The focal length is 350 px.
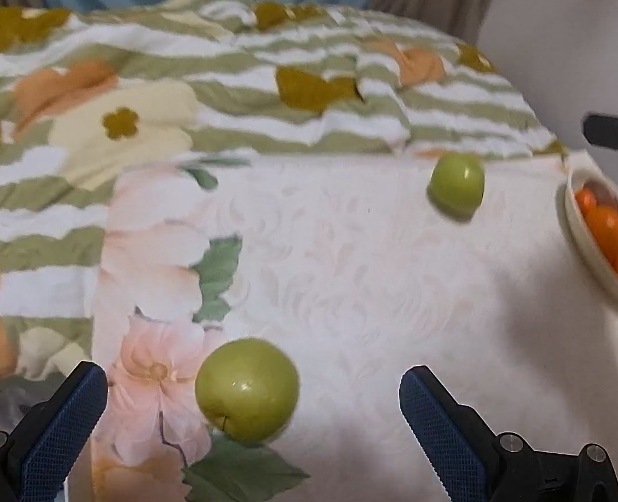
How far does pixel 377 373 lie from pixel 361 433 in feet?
0.135

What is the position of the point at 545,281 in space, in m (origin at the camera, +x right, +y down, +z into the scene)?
(0.229, 0.026, 0.283)

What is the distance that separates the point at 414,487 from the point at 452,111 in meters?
0.808

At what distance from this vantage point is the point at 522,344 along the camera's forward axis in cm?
24.3

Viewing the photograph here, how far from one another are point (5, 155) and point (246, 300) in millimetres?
653

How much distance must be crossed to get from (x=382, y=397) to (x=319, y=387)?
4.1 cm

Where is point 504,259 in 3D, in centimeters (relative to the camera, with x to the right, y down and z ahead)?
(17.9, 0.6, 28.6)

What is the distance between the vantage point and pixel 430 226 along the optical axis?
0.290 metres

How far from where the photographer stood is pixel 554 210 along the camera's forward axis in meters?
0.342

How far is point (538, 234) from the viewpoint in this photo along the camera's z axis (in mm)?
314

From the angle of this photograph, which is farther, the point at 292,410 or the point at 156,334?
the point at 156,334

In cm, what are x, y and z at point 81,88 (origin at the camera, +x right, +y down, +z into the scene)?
(-45.4, -34.8, 56.6)

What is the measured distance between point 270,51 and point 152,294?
0.774 m

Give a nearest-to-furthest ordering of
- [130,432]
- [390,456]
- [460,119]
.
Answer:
[130,432]
[390,456]
[460,119]

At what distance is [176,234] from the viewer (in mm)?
246

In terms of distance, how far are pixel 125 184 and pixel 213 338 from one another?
6.12 inches

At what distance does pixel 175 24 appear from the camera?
0.674 m

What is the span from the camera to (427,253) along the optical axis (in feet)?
0.899

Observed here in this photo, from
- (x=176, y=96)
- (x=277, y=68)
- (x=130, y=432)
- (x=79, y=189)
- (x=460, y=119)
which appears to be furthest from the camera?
(x=460, y=119)

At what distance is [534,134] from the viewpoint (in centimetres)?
76.0

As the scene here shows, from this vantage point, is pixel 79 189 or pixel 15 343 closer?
pixel 15 343

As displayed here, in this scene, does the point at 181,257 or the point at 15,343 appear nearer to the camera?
the point at 181,257

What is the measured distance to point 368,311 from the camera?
0.239m
